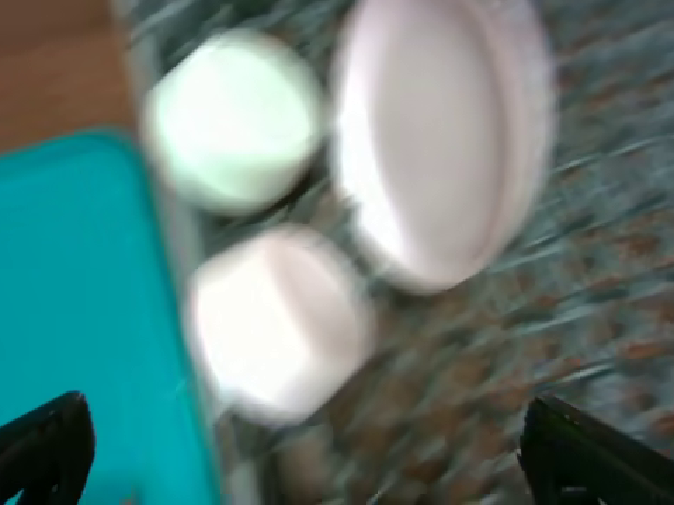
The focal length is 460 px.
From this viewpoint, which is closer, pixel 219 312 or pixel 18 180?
pixel 219 312

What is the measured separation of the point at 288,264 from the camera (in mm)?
252

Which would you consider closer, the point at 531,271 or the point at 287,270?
the point at 287,270

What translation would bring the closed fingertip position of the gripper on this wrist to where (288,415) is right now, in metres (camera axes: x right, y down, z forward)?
(-0.021, 0.057, 0.159)

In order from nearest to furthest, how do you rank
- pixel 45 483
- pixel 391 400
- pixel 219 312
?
pixel 45 483
pixel 219 312
pixel 391 400

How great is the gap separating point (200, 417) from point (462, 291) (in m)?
0.23

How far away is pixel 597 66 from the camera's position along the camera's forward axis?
38.3 cm

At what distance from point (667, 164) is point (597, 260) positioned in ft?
0.31

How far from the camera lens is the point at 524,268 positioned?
0.36 metres

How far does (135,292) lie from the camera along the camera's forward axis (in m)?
0.36

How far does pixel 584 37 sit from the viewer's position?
38.7 cm

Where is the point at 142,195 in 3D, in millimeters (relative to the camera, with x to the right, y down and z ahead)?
(-167, -49, 380)

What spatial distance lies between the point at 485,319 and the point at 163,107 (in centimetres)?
27.5

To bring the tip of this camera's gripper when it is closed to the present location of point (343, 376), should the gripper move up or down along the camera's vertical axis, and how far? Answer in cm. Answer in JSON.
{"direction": "down", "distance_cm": 3.4}

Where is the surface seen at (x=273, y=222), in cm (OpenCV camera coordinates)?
(-5.2, -2.4, 36.4)

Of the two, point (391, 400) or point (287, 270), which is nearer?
point (287, 270)

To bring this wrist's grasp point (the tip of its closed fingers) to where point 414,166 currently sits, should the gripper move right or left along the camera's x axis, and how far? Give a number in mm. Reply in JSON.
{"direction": "right", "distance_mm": 55}

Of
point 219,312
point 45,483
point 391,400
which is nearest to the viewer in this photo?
point 45,483

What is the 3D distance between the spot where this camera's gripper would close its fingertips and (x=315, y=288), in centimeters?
16.4

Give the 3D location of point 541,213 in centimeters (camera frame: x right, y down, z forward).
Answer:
(15.9, -3.0, 36.7)

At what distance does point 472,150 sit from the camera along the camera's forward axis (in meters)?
0.24

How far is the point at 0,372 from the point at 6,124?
222 mm

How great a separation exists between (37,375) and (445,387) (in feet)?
1.06

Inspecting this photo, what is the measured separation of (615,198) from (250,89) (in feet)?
0.95

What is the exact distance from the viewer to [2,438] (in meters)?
0.07

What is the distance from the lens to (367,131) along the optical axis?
32.0cm

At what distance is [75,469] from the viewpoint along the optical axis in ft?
0.28
